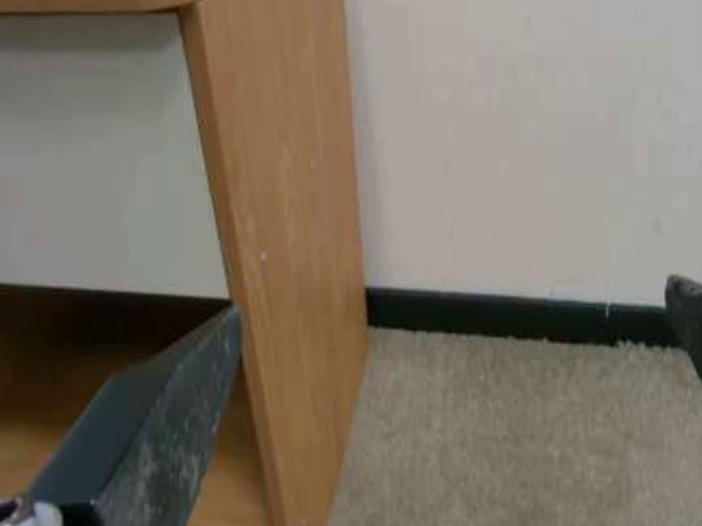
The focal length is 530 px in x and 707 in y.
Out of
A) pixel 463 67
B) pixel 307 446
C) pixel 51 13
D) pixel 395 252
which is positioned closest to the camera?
pixel 51 13

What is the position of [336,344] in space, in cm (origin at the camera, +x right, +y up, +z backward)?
(-1.4, -7.0, -61.6)

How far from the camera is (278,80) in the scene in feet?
1.389

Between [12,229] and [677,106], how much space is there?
687mm

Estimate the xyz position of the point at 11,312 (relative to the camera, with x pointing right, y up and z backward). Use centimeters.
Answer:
(-39.2, -4.3, -66.4)

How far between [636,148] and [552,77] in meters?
0.134

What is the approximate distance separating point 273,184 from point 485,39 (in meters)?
0.341

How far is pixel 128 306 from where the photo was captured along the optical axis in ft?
2.553

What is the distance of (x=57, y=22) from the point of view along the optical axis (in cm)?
32.7

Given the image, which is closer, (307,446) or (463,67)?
(307,446)

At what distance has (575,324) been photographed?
758mm

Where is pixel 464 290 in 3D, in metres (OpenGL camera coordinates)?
(0.171, -0.031, -0.776)

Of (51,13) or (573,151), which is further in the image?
(573,151)

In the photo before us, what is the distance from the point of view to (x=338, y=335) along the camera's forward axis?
2.016 feet

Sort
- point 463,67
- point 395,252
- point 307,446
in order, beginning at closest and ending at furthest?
point 307,446, point 463,67, point 395,252

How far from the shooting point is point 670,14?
56.5 centimetres

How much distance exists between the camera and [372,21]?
2.108ft

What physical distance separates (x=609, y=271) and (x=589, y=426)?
173mm

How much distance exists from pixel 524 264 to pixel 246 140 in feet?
1.616

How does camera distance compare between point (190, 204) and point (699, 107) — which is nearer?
point (190, 204)

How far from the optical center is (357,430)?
68.9 cm

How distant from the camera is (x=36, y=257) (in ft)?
1.392
